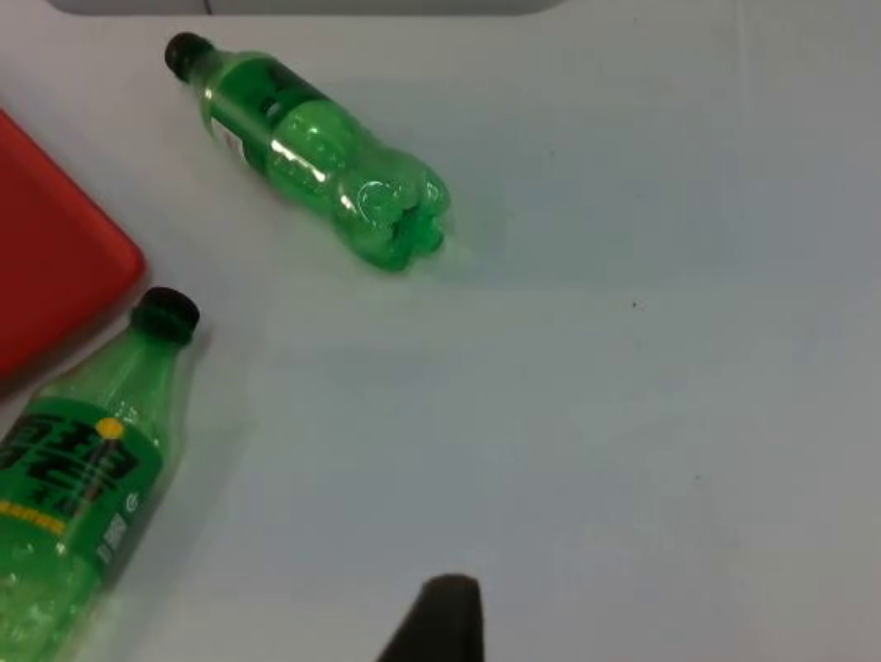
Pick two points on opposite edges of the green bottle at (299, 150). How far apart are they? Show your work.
Real span ≈ 5.6 cm
Edge pixels: (275, 185), (333, 103)
Span in the image = √((333 − 275)² + (185 − 103)²) = 100 px
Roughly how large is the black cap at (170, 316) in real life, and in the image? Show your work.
Real span ≈ 2.9 cm
Edge pixels: (139, 301), (194, 328)
Span in the image = √((194 − 139)² + (328 − 301)²) = 61 px
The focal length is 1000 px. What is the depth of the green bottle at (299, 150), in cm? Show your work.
Depth = focal length × real span ÷ span in the image = 1000 × 5.6 ÷ 100 = 56.0 cm
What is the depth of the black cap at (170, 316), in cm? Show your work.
Depth = focal length × real span ÷ span in the image = 1000 × 2.9 ÷ 61 = 47.5 cm
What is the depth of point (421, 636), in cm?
9.8
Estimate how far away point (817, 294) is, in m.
0.53
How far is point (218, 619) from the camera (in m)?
0.43
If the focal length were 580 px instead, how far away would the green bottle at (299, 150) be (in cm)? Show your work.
Depth = focal length × real span ÷ span in the image = 580 × 5.6 ÷ 100 = 32.5 cm
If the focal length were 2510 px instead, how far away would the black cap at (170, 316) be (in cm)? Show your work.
Depth = focal length × real span ÷ span in the image = 2510 × 2.9 ÷ 61 = 119.3 cm
